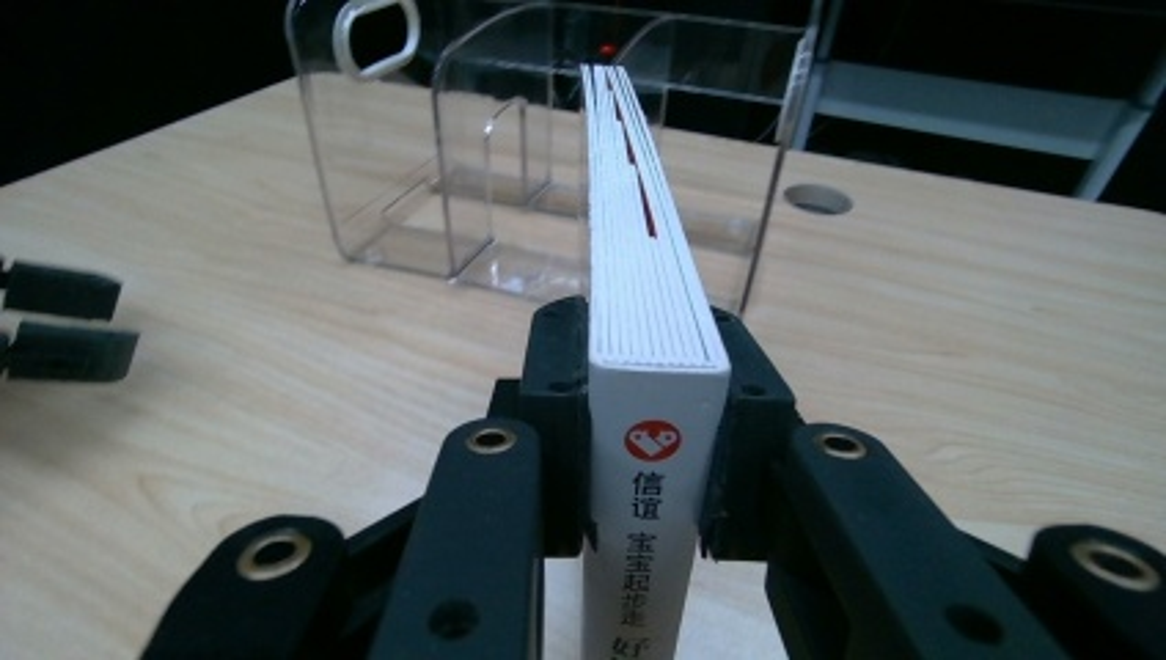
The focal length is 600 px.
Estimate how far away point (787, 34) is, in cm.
31.9
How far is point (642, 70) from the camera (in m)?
0.369
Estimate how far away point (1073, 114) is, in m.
1.492
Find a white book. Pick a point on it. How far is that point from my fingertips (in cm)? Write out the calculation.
Where the fingertips would meet: pixel (629, 364), depth ≈ 11.2 cm
White book: pixel (658, 361), depth ≈ 7.4 cm
Ahead = object depth − fingertip depth = 7.4 − 11.2 = -3.8 cm
Right of the fingertips ≈ 0.1 cm
Down from the fingertips ≈ -0.3 cm
Straight-line distance = √(ahead² + right² + down²) = √((-3.8)² + 0.1² + (-0.3)²) = 3.8 cm
